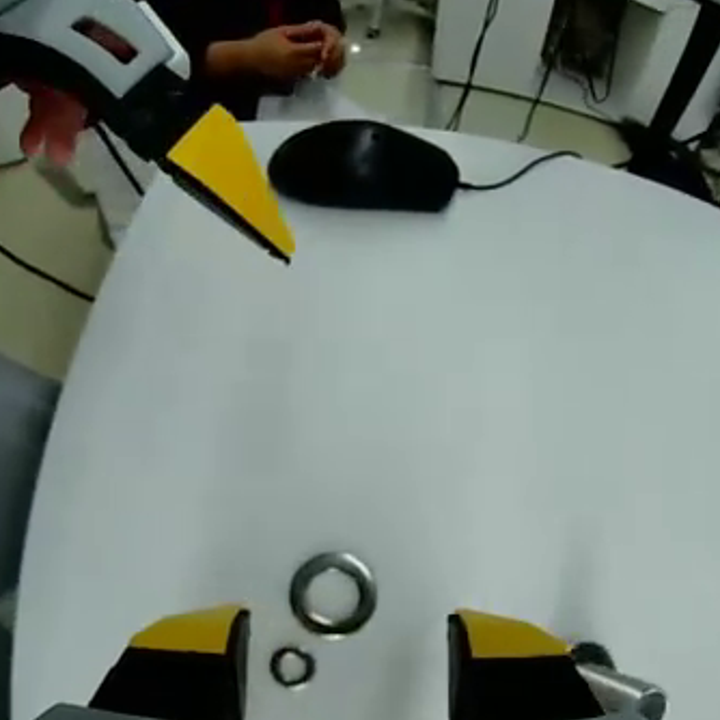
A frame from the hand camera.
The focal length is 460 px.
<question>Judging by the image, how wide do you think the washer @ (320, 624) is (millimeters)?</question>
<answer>35mm</answer>
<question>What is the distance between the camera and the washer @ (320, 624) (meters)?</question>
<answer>0.173m</answer>
